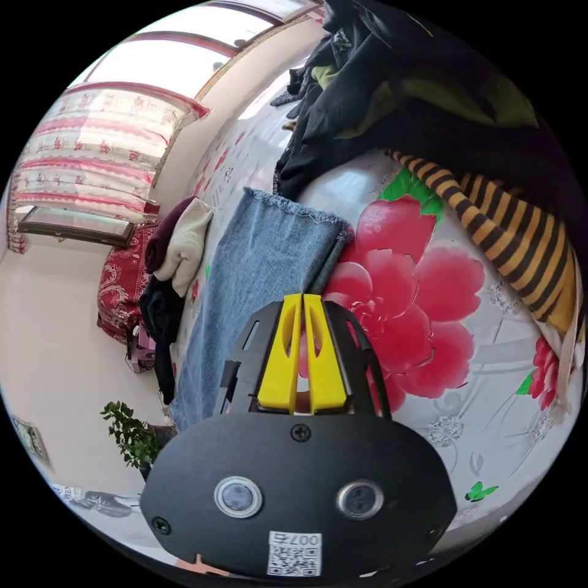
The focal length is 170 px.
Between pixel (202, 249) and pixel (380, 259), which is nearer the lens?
pixel (380, 259)
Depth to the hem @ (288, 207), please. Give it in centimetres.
22.2
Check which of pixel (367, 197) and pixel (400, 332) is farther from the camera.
pixel (367, 197)
